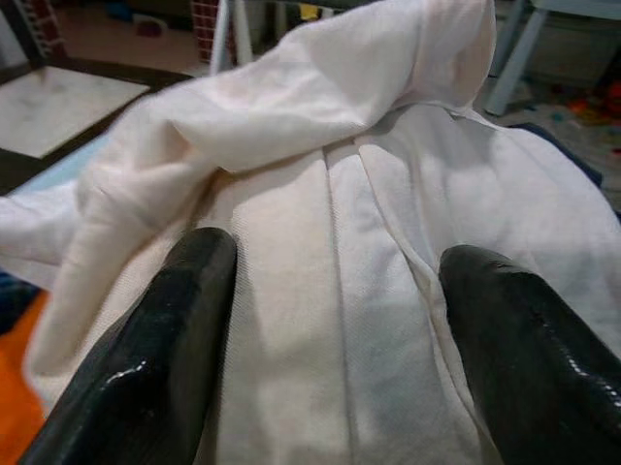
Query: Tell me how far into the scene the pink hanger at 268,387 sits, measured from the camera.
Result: No pink hanger in view, so I can't say.
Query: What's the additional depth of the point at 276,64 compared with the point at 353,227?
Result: 2.6cm
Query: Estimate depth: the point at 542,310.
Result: 6.6cm
